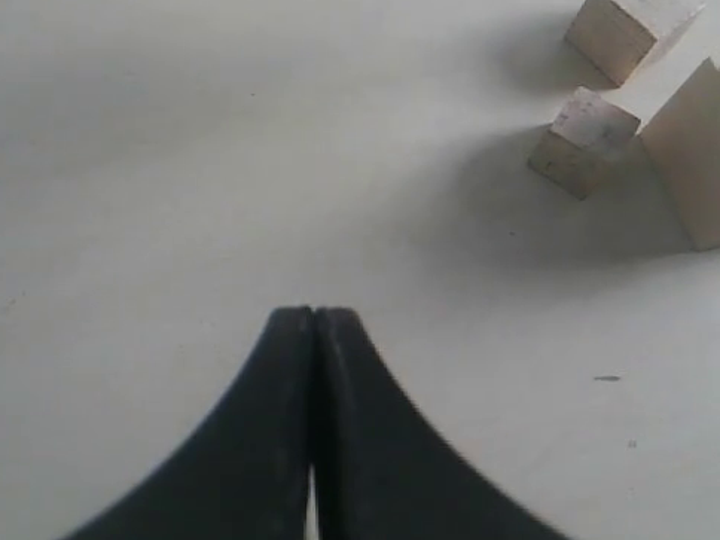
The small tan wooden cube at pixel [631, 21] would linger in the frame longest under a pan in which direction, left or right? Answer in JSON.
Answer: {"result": "right"}
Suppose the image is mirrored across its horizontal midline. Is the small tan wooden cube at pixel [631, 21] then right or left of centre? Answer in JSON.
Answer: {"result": "right"}
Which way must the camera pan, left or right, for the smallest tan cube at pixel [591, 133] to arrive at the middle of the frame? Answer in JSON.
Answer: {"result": "right"}
